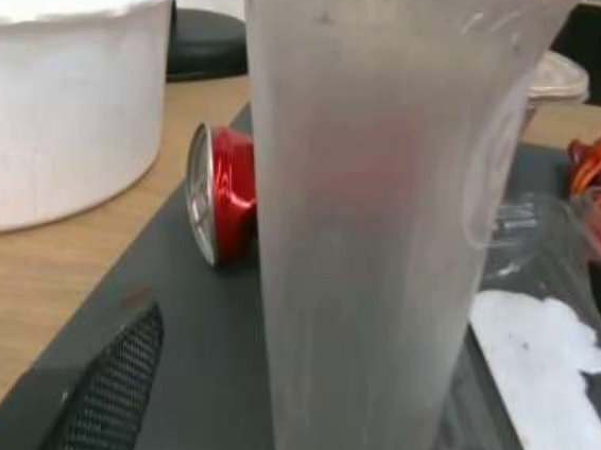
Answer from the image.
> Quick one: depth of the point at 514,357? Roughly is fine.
22 centimeters
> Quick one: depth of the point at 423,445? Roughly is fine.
16 centimeters
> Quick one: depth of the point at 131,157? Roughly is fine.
31 centimeters
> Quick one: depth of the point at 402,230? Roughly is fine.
12 centimeters
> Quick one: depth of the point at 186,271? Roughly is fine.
26 centimeters
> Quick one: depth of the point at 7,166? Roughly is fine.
26 centimeters
